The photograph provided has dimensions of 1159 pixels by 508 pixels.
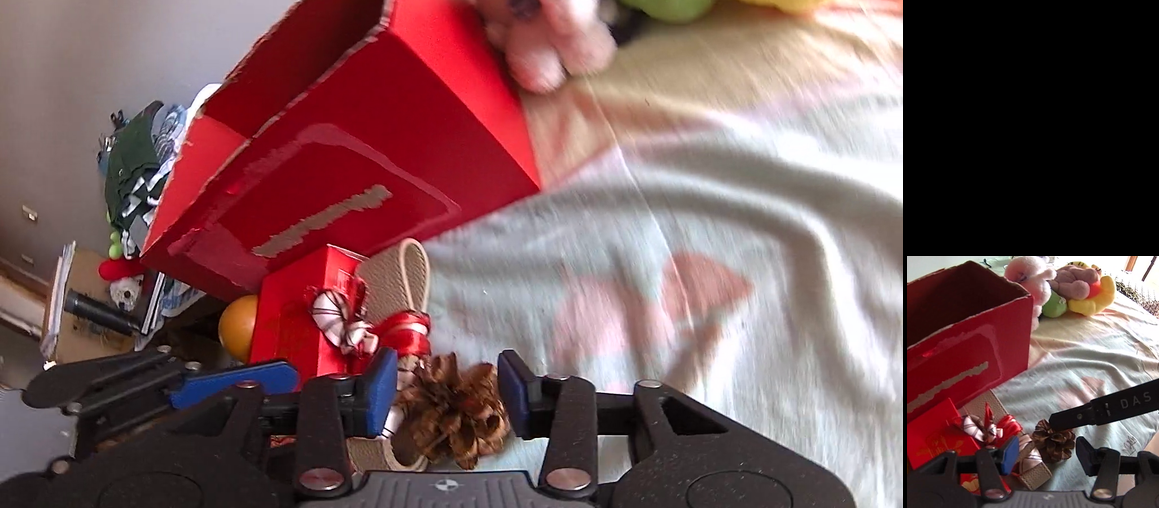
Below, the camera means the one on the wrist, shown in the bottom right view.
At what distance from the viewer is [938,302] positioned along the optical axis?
0.935 ft

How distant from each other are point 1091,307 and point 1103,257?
0.97 metres

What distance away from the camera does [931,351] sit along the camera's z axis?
0.15 m

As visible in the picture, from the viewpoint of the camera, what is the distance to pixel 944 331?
0.481 ft

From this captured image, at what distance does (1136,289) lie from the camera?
87.4 cm

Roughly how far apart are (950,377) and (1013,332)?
0.09 metres

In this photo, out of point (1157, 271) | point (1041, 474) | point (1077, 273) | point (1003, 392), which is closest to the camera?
point (1041, 474)

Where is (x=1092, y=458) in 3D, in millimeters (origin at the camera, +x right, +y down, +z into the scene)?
(32, 42, 91)

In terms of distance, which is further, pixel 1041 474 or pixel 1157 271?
pixel 1157 271

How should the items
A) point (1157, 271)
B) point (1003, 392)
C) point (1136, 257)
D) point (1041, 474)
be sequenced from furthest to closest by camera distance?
point (1157, 271)
point (1136, 257)
point (1003, 392)
point (1041, 474)

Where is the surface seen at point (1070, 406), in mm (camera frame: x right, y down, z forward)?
(53, 34, 254)

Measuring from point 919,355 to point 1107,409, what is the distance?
0.16 m

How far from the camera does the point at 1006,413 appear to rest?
0.708 feet

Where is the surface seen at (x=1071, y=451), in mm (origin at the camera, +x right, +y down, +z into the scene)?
(46, 84, 208)

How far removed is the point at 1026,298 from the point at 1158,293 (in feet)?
4.22

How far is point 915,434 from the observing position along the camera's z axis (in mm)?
171

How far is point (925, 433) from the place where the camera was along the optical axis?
173mm

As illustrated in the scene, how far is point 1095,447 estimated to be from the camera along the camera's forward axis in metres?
0.22

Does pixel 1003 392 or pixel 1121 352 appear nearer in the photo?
pixel 1003 392

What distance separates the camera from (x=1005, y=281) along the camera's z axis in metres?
0.21

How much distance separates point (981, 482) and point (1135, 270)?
1740 mm

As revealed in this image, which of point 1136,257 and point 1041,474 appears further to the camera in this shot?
point 1136,257

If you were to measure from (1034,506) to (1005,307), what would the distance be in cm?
17.3
